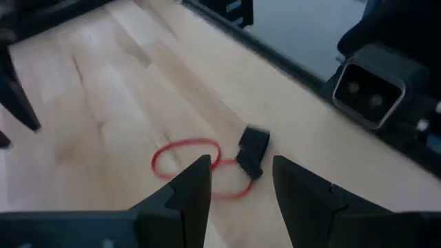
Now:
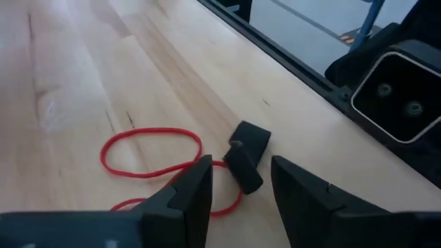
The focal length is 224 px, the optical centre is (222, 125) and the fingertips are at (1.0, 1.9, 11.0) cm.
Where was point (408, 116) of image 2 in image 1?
[373, 106]
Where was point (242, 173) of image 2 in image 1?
[248, 168]
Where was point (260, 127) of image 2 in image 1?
[261, 129]
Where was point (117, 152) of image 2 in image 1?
[162, 162]
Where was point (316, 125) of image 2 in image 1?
[309, 119]
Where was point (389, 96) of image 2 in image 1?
[358, 92]
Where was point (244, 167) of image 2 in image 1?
[249, 162]
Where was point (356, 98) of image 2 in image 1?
[336, 95]
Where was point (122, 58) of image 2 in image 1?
[150, 86]
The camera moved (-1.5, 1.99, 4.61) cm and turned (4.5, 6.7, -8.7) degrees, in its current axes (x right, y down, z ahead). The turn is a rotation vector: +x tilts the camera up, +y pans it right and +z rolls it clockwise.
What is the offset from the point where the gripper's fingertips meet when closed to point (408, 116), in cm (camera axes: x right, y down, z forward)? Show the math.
Match in image 1: (373, 106)
Lens distortion: small
With the camera's turn undone = (373, 106) rotated by (-4.5, -6.7, 8.7) degrees = (337, 144)
Shift in x = 337 − 408 = -71 px
Pixels from centre = 337 − 222 = 115 px
Depth = (focal length × move right − pixels from centre × move ahead) ÷ shift = (224 × (-1.5) − 115 × 4.61) ÷ (-71) = (-336 − 530.15) ÷ (-71) = -866.15 ÷ (-71) = 12.2 cm
Right of the camera ≈ 10.3 cm
Down from the camera ≈ -0.5 cm
Offset = (right, down, depth) − fingertips = (10.3, -0.5, 12.2) − (1.0, 1.9, 11.0) = (9.3, -2.4, 1.2) cm
If I closed now, would that point be between the fingertips? no
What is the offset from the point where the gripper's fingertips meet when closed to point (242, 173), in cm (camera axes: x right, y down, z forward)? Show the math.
Match in image 1: (248, 168)
Lens distortion: small
With the camera's turn undone = (248, 168) rotated by (-4.5, -6.7, 8.7) degrees = (214, 188)
Shift in x = 214 − 242 = -28 px
Pixels from centre = 214 − 222 = -8 px
Depth = (focal length × move right − pixels from centre × move ahead) ÷ shift = (224 × (-1.5) − (-8) × 4.61) ÷ (-28) = (-336 − (-36.88)) ÷ (-28) = -299.12 ÷ (-28) = 10.7 cm
Right of the camera = (x − centre x) × depth ÷ focal length = (242 − 222) × 10.7 ÷ 224 = 1.0 cm
Down from the camera = (y − centre y) × depth ÷ focal length = (173 − 125) × 10.7 ÷ 224 = 2.3 cm
Offset = (right, down, depth) − fingertips = (1.0, 2.3, 10.7) − (1.0, 1.9, 11.0) = (0.0, 0.4, -0.3) cm
If I closed now, would that point be between the fingertips? yes
